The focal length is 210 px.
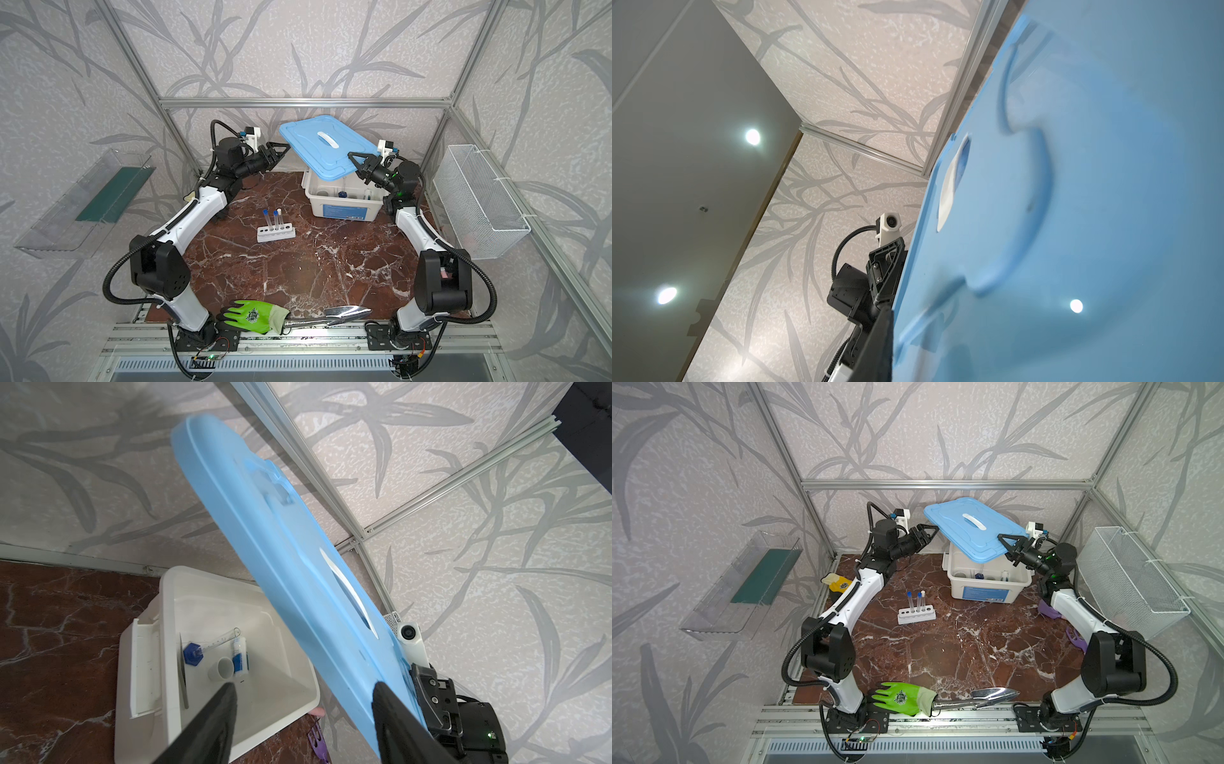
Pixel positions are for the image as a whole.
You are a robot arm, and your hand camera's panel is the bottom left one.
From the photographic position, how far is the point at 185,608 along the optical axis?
38.2 centimetres

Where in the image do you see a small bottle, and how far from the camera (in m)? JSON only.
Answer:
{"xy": [240, 658], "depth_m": 0.510}

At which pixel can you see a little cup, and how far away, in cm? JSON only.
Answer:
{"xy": [221, 669], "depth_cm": 47.3}

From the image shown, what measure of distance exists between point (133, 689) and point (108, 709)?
155mm

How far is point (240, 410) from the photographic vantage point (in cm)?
28.2

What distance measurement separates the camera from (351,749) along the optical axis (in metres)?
0.711

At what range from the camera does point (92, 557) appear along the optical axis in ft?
1.271

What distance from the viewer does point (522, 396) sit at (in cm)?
46.3

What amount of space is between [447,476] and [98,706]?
92.4cm

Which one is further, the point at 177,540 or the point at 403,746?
the point at 177,540

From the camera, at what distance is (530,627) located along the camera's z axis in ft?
1.834

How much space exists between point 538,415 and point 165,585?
0.908 m

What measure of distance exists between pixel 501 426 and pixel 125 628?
915 millimetres

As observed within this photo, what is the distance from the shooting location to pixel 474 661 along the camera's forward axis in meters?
0.601

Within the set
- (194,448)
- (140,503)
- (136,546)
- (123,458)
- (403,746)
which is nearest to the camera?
(403,746)

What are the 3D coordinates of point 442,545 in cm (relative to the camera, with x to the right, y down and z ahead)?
(42.7, -7.8, 67.0)

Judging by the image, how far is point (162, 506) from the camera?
1.191ft

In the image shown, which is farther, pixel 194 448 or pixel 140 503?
pixel 140 503

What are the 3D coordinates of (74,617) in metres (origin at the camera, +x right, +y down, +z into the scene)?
(-0.341, 0.063, 0.318)

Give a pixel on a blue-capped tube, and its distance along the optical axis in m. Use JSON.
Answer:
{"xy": [215, 645], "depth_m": 0.501}
